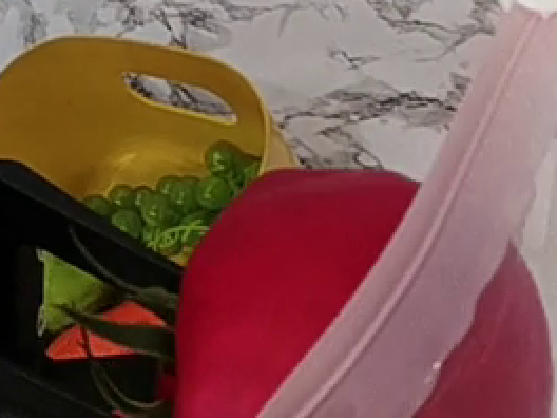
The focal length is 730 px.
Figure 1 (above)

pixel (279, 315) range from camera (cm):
9.2
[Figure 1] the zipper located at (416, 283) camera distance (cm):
8.8
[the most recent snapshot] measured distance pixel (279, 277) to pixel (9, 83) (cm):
36.3
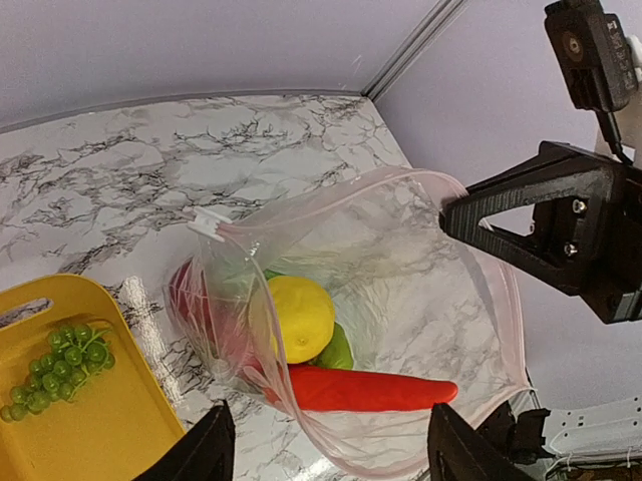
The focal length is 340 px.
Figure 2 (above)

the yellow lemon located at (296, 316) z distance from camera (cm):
25.9
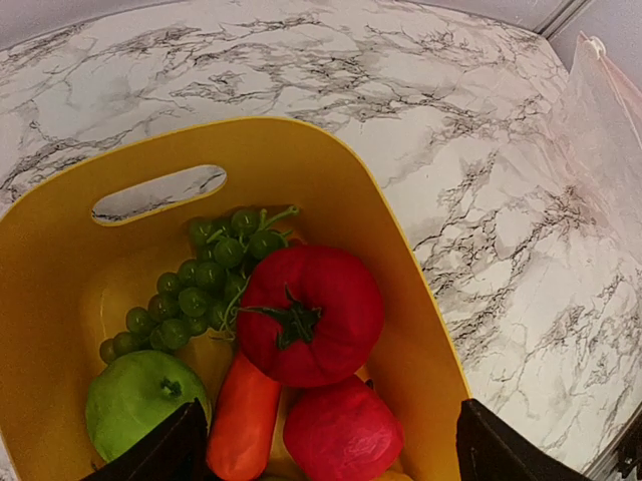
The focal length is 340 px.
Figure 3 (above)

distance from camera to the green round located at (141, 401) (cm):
14.0
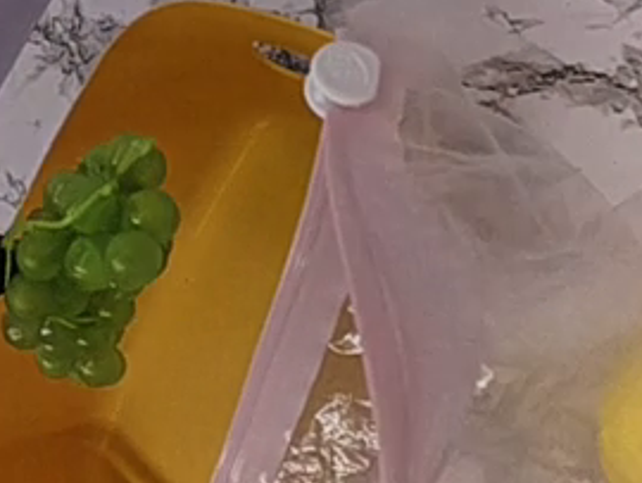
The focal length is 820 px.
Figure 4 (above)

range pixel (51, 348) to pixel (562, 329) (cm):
22.7
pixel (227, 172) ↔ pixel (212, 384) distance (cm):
12.9
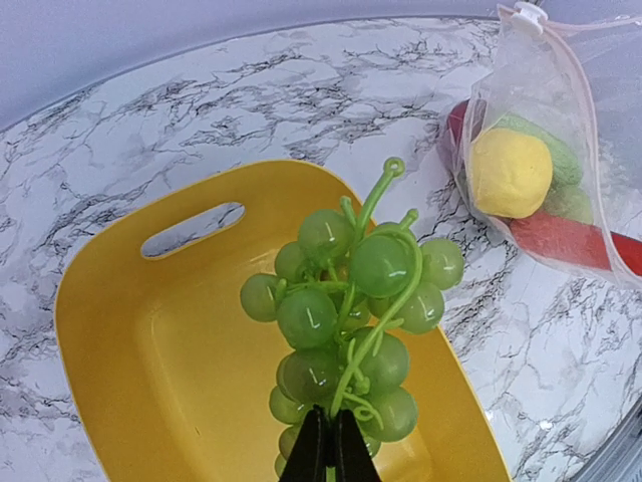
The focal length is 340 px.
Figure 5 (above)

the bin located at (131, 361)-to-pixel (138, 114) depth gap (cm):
11.6
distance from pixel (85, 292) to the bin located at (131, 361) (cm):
7.5
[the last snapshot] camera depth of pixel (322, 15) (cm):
44.1
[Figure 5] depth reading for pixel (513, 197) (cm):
24.0
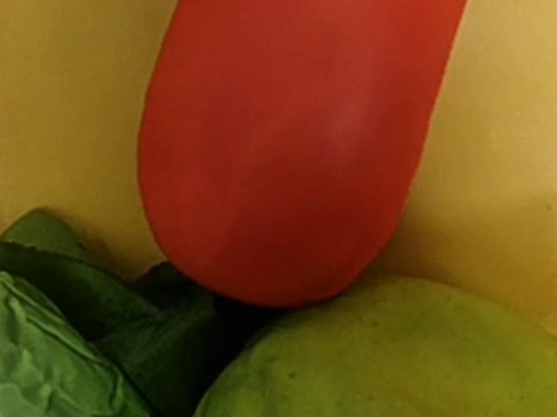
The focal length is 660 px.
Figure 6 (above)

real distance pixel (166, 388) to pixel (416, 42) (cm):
7.1
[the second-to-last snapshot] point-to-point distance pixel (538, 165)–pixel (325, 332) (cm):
22.7
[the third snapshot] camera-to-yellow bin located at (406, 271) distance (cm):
16.2
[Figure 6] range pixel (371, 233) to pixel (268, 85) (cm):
2.7
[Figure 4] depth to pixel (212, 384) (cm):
47.1
